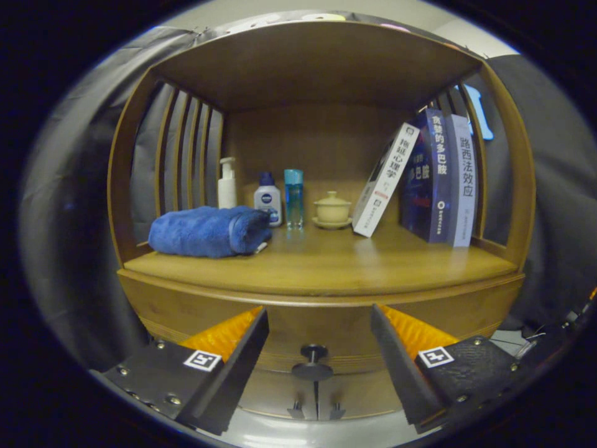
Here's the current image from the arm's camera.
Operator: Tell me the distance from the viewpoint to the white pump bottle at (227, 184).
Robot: Relative to the camera, the white pump bottle at (227, 184) sits at a depth of 43.8 cm.
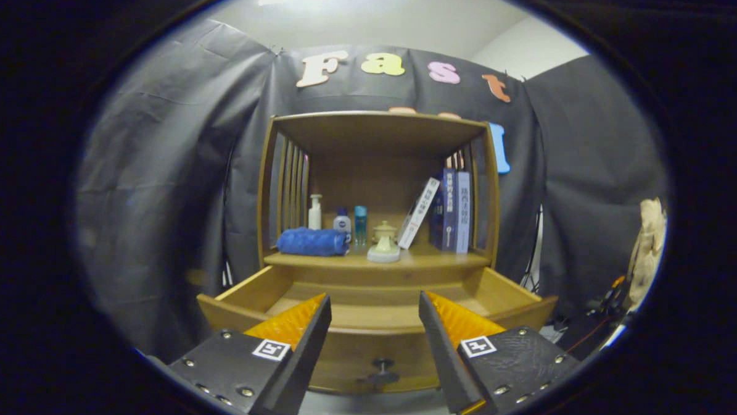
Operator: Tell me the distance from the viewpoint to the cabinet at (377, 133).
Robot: Relative to the camera, the cabinet at (377, 133) sits at a depth of 53.7 cm.
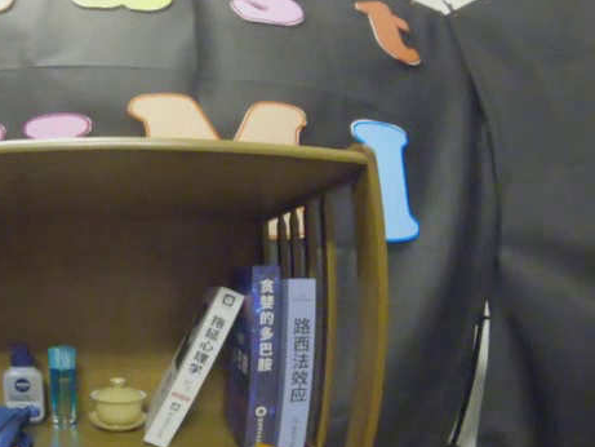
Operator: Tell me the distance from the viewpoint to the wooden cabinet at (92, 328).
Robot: Relative to the camera, the wooden cabinet at (92, 328) sits at a depth of 58.6 cm.
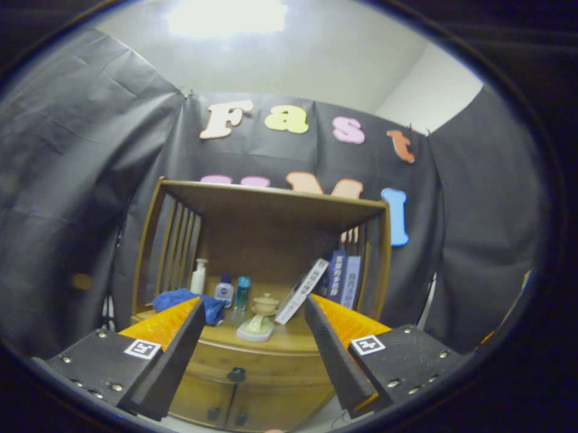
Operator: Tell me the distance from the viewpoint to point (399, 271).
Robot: Relative to the camera, point (399, 271) sits at a depth of 79.6 cm.
